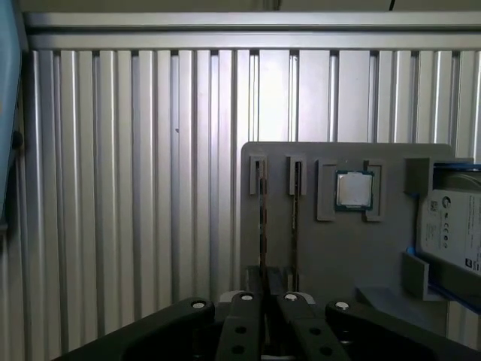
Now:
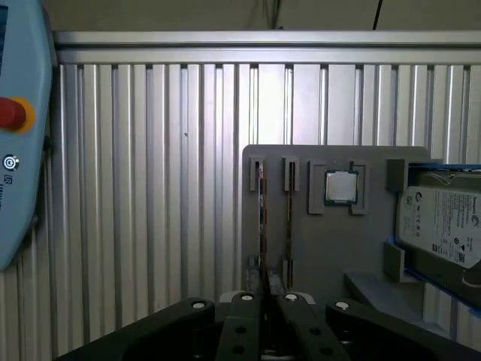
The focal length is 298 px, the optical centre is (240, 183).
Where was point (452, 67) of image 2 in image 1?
[480, 53]
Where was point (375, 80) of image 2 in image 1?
[392, 68]
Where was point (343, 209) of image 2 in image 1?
[356, 215]
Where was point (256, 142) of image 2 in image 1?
[257, 139]
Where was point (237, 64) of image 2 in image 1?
[235, 50]
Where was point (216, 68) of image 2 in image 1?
[211, 54]
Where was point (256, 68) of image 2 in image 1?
[257, 54]
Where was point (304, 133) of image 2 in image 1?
[312, 129]
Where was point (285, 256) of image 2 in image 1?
[290, 268]
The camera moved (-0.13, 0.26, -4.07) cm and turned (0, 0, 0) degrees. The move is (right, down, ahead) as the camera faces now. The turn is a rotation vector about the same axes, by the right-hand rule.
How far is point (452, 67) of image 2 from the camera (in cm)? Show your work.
Same point in image 1: (480, 53)
Lens distortion: small
With the camera's turn undone = (480, 53) rotated by (0, 0, 0) degrees = (480, 53)
Parallax in x = 480 − 452 = 28 px
Pixels from centre = 480 − 240 = 240 px
Depth = (focal length × move right − pixels from centre × move ahead) ÷ parallax = (298 × (-0.13) − 240 × (-4.07)) ÷ 28 = (-38.74 − (-976.8)) ÷ 28 = 938.06 ÷ 28 = 33.5 cm
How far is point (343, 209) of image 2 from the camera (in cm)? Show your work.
Same point in image 1: (356, 215)
Lens distortion: small
With the camera's turn undone = (356, 215) rotated by (0, 0, 0) degrees = (356, 215)
Parallax in x = 356 − 343 = 13 px
Pixels from centre = 356 − 240 = 116 px
Depth = (focal length × move right − pixels from centre × move ahead) ÷ parallax = (298 × (-0.13) − 116 × (-4.07)) ÷ 13 = (-38.74 − (-472.12)) ÷ 13 = 433.38 ÷ 13 = 33.3 cm
